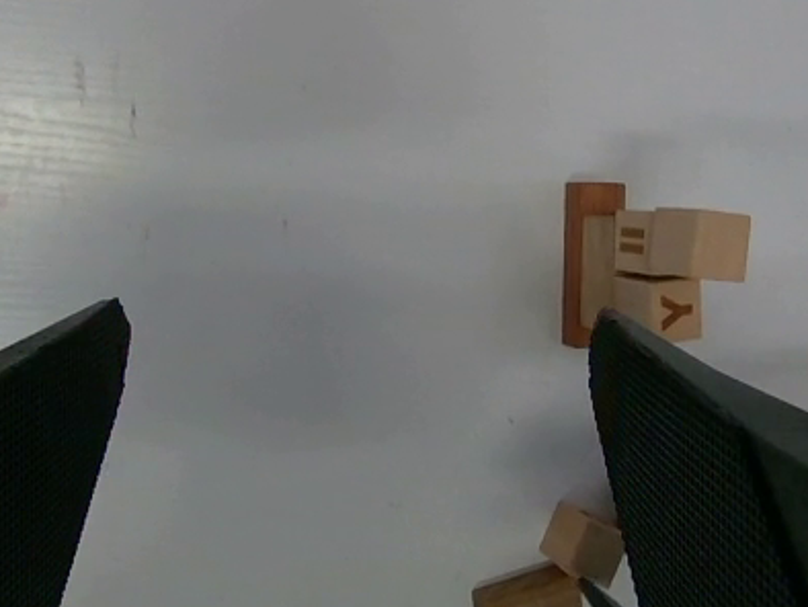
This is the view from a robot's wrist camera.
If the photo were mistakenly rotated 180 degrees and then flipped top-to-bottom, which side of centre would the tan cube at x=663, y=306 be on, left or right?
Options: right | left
left
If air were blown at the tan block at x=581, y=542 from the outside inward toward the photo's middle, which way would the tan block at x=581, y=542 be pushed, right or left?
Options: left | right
left
